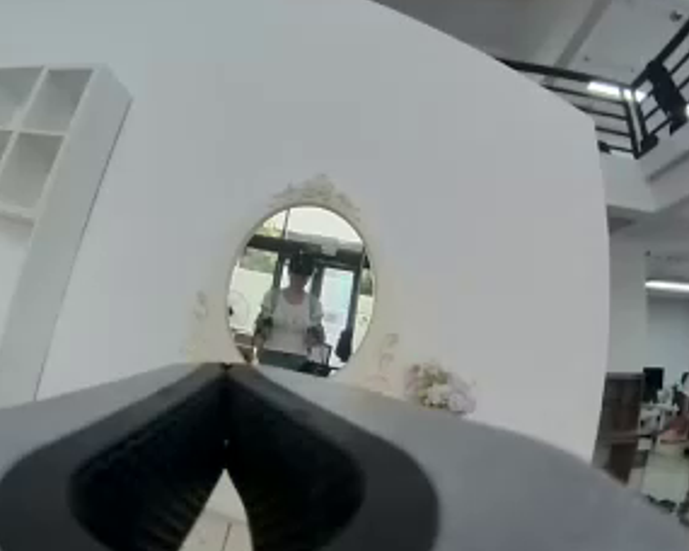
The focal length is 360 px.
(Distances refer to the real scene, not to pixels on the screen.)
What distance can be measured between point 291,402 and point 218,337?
1.099 metres

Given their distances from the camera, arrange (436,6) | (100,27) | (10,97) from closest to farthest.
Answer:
(10,97) → (100,27) → (436,6)

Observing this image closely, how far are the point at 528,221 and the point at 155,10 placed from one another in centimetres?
186.6

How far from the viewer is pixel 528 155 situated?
1.301m

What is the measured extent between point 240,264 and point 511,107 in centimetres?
117.2

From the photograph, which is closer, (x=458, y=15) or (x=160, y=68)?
(x=160, y=68)

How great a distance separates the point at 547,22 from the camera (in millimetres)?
4017

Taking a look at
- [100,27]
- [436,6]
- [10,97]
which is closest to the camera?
[10,97]

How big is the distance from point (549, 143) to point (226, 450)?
155.1cm

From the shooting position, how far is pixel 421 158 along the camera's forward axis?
1258mm

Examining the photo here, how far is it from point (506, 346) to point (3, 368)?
63.94 inches

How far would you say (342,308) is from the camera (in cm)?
119.5

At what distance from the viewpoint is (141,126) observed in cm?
120.1

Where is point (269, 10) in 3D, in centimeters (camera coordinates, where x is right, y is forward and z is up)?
(-27.2, 132.0, 116.2)

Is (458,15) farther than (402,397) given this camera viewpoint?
Yes

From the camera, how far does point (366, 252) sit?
1.221 m

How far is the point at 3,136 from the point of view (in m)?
0.960

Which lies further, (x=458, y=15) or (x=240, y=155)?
(x=458, y=15)

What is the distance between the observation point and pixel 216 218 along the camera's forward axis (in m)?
1.174

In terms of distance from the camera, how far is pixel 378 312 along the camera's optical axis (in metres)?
1.162

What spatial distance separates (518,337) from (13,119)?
2.279 meters

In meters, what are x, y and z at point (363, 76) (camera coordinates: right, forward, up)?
(0.108, 1.292, 0.750)

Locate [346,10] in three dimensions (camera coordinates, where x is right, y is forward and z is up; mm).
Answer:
(76, 1347, 1127)
